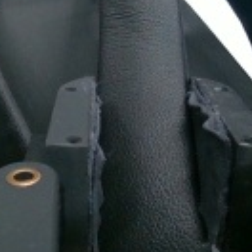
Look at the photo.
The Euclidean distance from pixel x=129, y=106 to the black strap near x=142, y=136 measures 0.3in.
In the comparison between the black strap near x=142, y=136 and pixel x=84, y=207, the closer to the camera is pixel x=84, y=207.
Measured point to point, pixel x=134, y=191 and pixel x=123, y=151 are 0.4in apart.
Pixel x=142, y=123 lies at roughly 3.9in from the camera.
